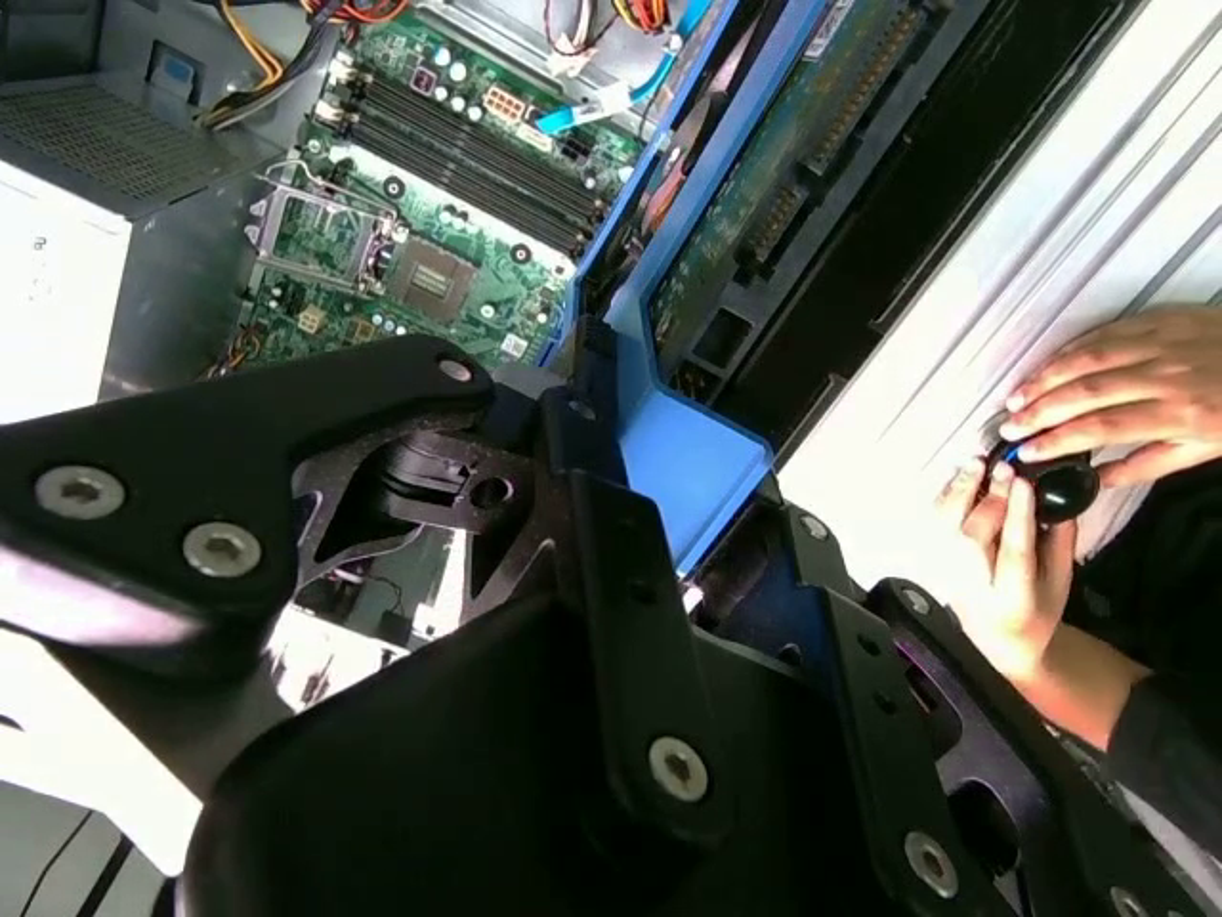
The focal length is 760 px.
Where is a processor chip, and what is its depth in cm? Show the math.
Pixel: (430, 281)
Opposite edges: (396, 264), (464, 298)
Span in the image = sqrt((464 - 396)**2 + (298 - 264)**2) = 76 px
Actual span ~ 4.2 cm
Distance = focal length * actual span / span in the image = 760 * 4.2 / 76 = 42.0 cm
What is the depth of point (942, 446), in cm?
50.1
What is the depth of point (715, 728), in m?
0.071
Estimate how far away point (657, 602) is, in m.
0.083
